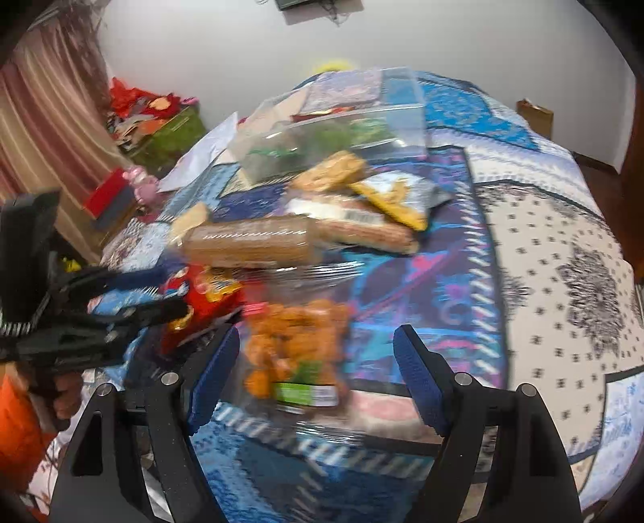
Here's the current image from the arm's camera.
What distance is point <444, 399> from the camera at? Its depth is about 62 mm.
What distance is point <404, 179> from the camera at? Its depth is about 183 mm.
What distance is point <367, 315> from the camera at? Its depth is about 159 mm.
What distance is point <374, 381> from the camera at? Its depth is about 129 mm.
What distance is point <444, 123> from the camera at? Its depth is about 274 mm.
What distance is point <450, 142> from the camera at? Its depth is about 256 mm.
